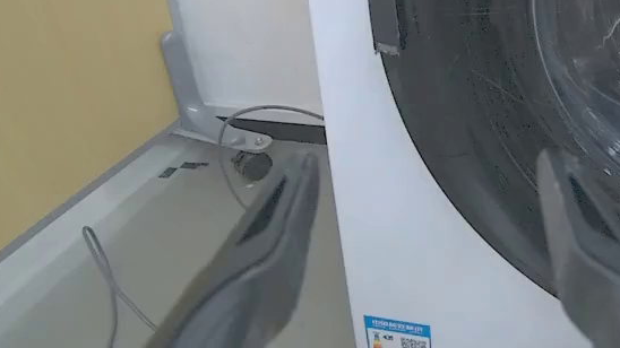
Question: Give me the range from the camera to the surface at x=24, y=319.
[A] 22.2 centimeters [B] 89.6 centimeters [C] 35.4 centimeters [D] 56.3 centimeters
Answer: [B]

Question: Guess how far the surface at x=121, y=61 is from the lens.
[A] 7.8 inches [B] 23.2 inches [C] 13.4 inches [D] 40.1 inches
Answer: [D]

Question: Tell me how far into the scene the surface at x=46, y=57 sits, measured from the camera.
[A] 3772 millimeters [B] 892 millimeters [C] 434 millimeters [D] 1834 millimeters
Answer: [B]

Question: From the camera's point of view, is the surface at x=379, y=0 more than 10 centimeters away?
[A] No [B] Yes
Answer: [B]

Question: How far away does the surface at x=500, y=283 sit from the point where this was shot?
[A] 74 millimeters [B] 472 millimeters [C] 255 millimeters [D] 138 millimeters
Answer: [B]

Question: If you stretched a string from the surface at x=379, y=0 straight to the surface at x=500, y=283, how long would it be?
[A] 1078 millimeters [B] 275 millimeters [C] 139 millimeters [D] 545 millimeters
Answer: [B]

